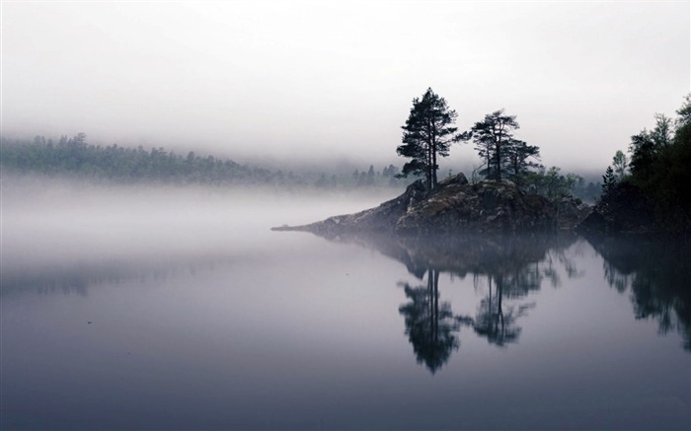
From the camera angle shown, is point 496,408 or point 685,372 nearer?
point 496,408

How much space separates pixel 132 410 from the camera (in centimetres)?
1500

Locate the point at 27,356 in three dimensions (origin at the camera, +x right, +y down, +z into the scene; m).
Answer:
(-15.21, 6.75, 20.61)

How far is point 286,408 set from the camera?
15234 mm

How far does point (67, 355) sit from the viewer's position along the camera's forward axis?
68.2 ft

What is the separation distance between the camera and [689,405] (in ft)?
49.9

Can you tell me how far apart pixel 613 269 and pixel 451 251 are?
67.5 ft

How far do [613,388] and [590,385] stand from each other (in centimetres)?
78

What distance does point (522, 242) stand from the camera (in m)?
77.4

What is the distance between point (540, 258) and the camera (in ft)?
186

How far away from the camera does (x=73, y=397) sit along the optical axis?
1603 cm

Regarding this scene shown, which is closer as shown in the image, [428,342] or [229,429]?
[229,429]

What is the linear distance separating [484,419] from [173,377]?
486 inches

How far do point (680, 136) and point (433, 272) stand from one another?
5869 centimetres

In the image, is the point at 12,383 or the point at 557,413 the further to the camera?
the point at 12,383

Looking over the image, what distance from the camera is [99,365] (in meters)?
19.4

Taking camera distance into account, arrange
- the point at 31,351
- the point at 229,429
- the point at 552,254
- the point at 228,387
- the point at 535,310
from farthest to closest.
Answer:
the point at 552,254
the point at 535,310
the point at 31,351
the point at 228,387
the point at 229,429

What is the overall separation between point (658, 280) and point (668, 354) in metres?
23.6

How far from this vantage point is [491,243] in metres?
74.2

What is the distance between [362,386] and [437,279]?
26.0 m

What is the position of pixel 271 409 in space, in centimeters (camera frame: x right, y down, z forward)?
(-258, 683, 1514)

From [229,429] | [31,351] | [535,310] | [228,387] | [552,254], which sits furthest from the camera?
[552,254]

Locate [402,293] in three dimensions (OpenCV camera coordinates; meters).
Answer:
(4.70, 6.46, 35.72)
